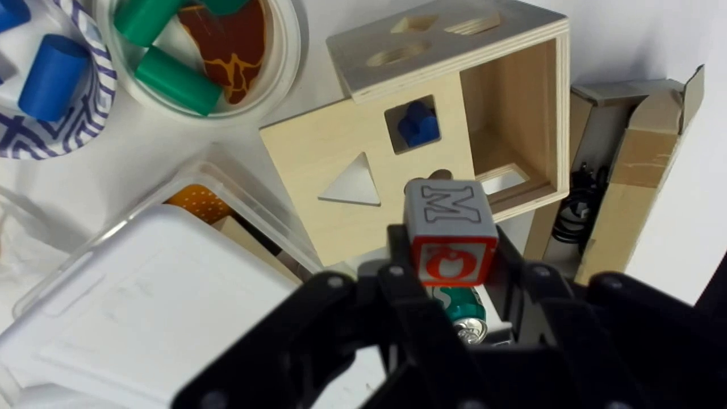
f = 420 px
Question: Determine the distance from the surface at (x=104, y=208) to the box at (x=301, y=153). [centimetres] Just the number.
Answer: 25.4

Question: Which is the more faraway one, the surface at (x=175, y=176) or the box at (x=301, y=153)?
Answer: surface at (x=175, y=176)

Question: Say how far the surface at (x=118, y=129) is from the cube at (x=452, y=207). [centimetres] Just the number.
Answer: 33.3

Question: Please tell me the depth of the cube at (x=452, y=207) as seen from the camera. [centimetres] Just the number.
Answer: 16.0

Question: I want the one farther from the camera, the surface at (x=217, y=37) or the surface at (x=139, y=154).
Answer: surface at (x=139, y=154)

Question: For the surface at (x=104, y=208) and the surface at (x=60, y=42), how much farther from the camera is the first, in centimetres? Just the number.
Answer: 9.9

